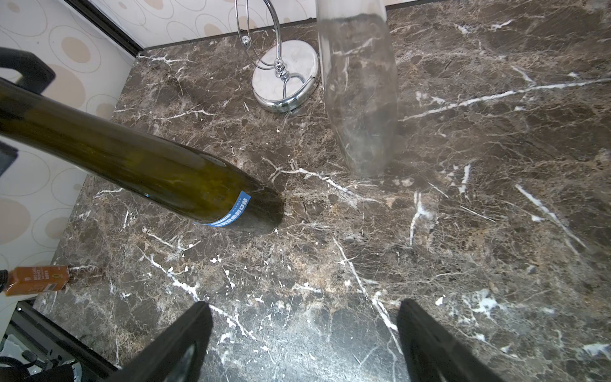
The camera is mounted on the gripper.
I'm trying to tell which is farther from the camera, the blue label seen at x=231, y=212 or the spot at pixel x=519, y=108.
The spot at pixel x=519, y=108
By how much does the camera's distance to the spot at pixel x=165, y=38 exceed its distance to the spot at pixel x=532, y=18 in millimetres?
326 mm
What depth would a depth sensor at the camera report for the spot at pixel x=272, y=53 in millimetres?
439 mm
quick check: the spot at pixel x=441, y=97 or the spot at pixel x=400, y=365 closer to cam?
The spot at pixel x=400, y=365
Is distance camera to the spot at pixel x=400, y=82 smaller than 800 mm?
Yep
